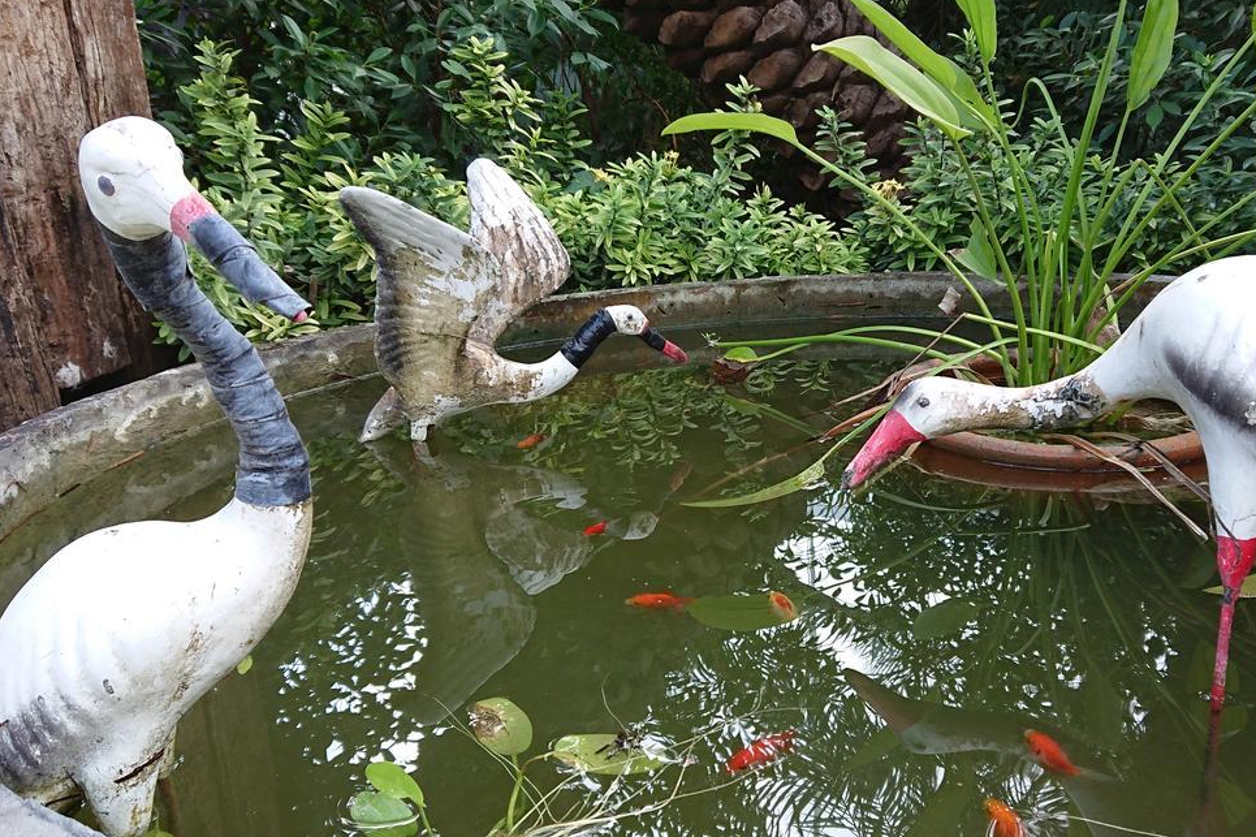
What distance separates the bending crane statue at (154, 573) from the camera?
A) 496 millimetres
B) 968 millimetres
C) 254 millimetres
B)
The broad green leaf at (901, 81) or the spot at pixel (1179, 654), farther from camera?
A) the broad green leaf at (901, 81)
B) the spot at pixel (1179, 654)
A)
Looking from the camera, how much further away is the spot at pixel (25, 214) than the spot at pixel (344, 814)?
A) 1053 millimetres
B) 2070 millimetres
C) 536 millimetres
C)
